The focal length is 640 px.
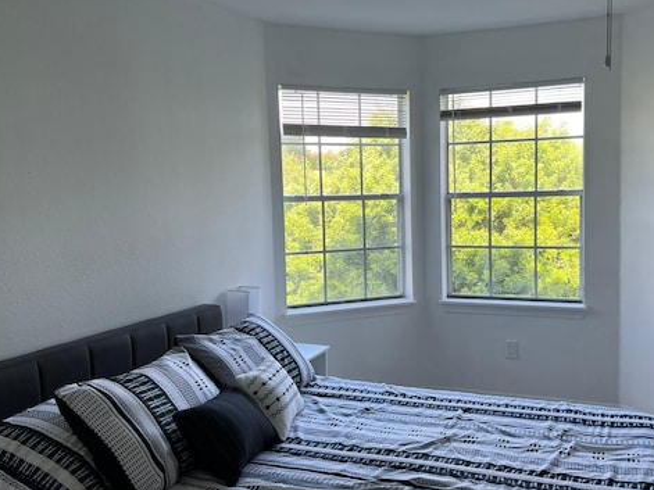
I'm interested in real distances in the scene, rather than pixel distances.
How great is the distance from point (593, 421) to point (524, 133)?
7.16ft

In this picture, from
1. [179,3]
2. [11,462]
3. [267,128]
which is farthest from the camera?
[267,128]

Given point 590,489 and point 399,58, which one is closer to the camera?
point 590,489

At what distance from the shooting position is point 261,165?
12.7 ft

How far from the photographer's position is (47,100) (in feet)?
8.23

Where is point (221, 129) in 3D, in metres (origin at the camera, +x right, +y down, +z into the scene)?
(-0.57, -0.63, 3.54)

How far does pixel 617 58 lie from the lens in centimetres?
379

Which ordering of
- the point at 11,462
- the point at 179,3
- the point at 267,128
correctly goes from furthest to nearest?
the point at 267,128, the point at 179,3, the point at 11,462

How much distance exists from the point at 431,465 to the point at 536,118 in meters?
2.66

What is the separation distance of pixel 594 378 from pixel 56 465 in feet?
10.8

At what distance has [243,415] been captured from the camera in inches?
88.7

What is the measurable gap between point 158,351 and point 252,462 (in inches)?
32.7

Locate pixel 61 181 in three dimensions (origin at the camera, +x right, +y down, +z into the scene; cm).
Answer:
(-104, -25, 256)

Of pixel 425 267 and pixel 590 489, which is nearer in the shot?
pixel 590 489

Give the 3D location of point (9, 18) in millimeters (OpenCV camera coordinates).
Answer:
(-1135, -810, 2352)

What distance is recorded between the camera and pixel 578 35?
3857 millimetres

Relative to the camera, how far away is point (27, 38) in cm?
243

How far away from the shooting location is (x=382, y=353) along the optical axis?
14.1 feet

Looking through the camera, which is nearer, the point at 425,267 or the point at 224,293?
the point at 224,293

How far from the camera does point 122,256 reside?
9.40 ft

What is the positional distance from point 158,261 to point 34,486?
1386mm

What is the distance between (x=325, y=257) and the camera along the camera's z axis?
415 cm

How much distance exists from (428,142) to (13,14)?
2635 mm
